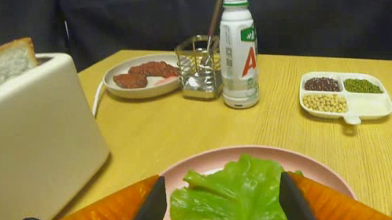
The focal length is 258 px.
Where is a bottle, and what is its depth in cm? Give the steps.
Location: (239, 51)
Edges: (219, 51), (256, 50)
Size in pixels = √((256 - 219)² + (51 - 50)²) = 37 px
True size ≈ 5.7 cm
Depth = focal length · true size / size in pixels = 258 · 5.7 / 37 = 39.7 cm
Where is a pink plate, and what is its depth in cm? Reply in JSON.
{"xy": [215, 159], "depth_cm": 27.8}
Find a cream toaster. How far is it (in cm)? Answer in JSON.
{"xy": [19, 153], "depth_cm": 17.3}
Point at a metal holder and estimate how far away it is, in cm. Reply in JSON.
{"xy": [198, 67], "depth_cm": 45.2}
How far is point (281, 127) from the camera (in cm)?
36.0
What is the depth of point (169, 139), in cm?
35.6
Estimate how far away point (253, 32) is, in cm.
38.2
